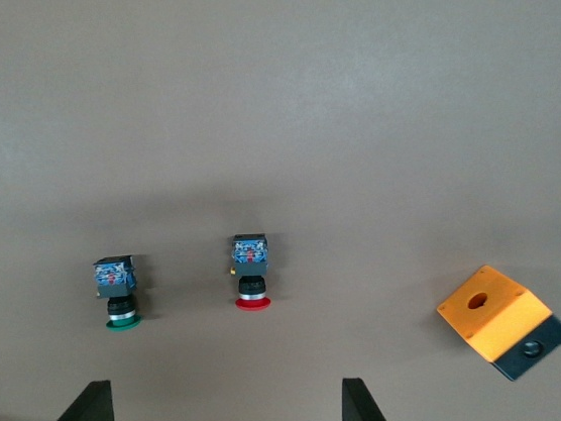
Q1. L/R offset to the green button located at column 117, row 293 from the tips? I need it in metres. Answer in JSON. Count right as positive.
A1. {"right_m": -0.132}

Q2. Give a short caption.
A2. Electrical parts on a plain grey surface

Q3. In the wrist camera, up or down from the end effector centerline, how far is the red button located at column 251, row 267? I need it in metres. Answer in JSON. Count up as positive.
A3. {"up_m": 0.008}

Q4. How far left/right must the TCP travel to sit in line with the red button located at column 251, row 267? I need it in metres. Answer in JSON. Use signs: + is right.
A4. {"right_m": 0.011}

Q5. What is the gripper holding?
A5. The gripper isn't holding anything in view.

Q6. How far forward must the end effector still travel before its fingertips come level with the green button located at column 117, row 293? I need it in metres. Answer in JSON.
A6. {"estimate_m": 0.253}

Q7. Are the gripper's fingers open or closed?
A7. The fingers are open, with a wide gap between them.

